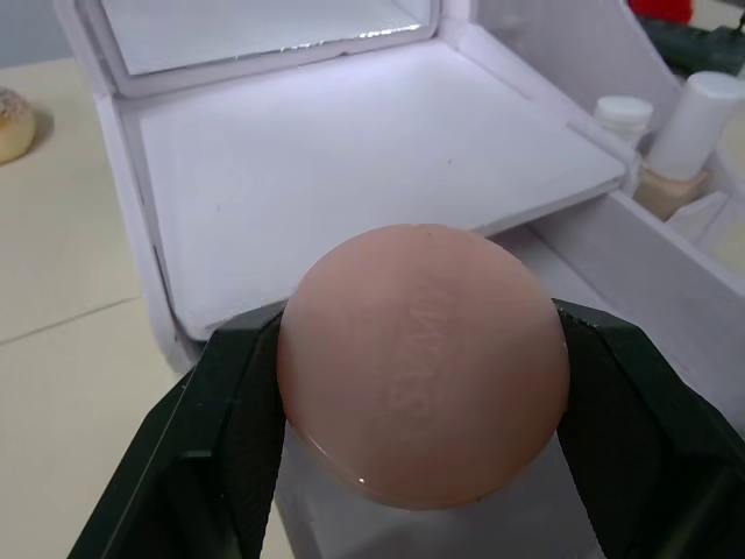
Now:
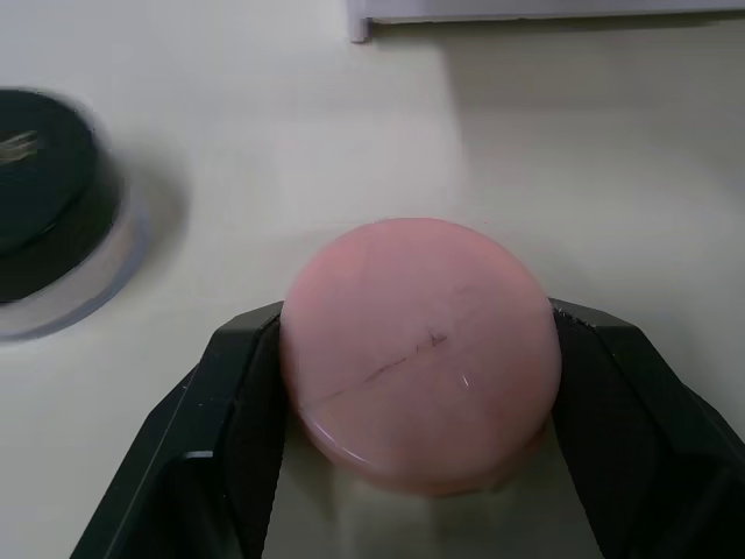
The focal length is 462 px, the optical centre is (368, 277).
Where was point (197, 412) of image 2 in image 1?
on the gripper
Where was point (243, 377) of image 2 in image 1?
on the gripper
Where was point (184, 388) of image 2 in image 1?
on the gripper
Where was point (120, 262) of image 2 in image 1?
out of view
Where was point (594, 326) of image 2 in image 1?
on the gripper
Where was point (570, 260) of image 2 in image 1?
out of view
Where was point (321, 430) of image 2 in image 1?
moved
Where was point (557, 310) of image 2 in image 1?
on the gripper
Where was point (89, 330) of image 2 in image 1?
out of view
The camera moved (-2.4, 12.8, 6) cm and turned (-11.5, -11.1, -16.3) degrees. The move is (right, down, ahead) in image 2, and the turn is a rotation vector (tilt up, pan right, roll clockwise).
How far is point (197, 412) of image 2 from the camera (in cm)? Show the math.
In image 1: it moves with the camera, so can't triangulate
Depth by eye ≈ 6.3 cm
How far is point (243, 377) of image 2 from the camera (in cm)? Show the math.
In image 1: it moves with the camera, so can't triangulate
Depth by eye ≈ 6.8 cm
